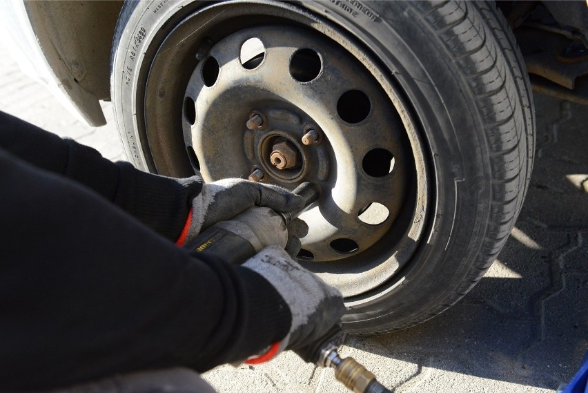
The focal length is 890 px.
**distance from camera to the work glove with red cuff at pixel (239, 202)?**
about 95.0 centimetres

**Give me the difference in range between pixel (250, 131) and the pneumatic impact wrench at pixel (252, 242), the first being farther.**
about 13.7 centimetres

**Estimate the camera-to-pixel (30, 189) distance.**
about 68.0 centimetres

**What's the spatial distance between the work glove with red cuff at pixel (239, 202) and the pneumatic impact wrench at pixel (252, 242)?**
about 7.0 centimetres

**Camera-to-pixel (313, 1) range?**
about 85.6 centimetres

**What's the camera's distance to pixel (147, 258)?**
about 69.7 centimetres

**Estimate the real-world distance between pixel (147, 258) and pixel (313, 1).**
about 31.5 centimetres

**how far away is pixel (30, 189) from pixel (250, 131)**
about 38.9 centimetres

